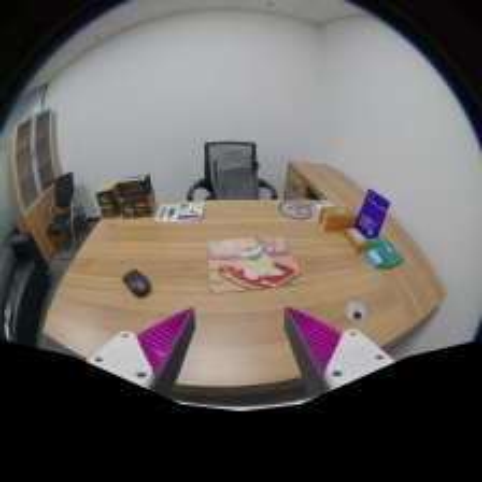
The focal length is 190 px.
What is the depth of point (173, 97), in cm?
128.7
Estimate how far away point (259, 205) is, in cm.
82.8
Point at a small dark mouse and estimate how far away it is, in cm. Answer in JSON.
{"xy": [136, 282], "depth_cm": 43.2}
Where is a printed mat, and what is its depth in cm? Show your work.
Pixel: (252, 265)
Endpoints: (208, 267), (296, 261)
Apparent size = √((296 - 208)² + (267 - 261)²) = 88 px
True size ≈ 26.6 cm
Depth = focal length × true size / apparent size = 190 × 26.6 / 88 = 57.4 cm
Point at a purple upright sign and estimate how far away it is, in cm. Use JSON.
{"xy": [375, 211], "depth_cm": 62.1}
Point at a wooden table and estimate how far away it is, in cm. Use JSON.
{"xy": [205, 323], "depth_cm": 39.7}
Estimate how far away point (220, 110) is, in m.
1.44
